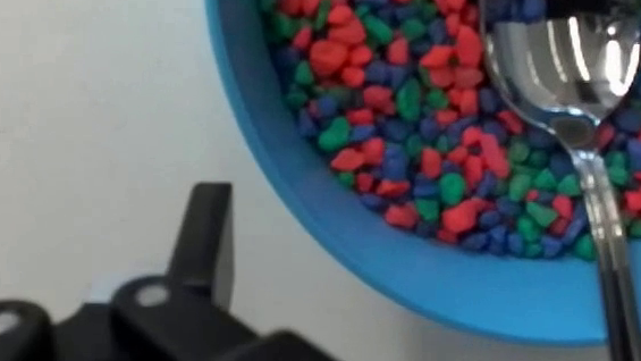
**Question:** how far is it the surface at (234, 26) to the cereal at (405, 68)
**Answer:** ~49 millimeters

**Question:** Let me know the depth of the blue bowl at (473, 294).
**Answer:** Close to 196 millimeters.

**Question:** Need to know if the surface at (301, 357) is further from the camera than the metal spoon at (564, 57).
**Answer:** nope

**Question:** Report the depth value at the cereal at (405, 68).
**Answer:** I'd say 204 millimeters.

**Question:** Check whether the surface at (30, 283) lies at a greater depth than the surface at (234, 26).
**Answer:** yep

